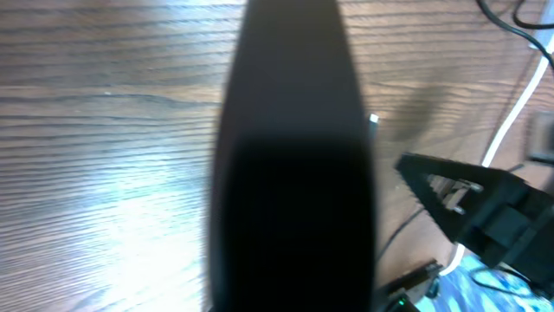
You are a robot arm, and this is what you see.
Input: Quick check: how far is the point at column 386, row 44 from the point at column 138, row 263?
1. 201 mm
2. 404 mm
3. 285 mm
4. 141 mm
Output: 3. 285 mm
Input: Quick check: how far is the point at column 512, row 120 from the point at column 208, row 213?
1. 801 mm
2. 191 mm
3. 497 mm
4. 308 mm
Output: 3. 497 mm
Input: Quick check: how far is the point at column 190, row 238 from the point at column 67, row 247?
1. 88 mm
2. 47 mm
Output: 1. 88 mm
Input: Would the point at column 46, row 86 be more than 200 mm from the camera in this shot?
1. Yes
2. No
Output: 2. No
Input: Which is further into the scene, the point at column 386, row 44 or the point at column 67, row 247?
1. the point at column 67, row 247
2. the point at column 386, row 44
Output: 2. the point at column 386, row 44
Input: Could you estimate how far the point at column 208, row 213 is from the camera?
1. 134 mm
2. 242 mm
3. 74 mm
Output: 2. 242 mm
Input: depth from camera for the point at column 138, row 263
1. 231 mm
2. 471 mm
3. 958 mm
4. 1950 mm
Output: 1. 231 mm
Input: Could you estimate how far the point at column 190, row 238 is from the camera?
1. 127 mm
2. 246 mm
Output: 2. 246 mm
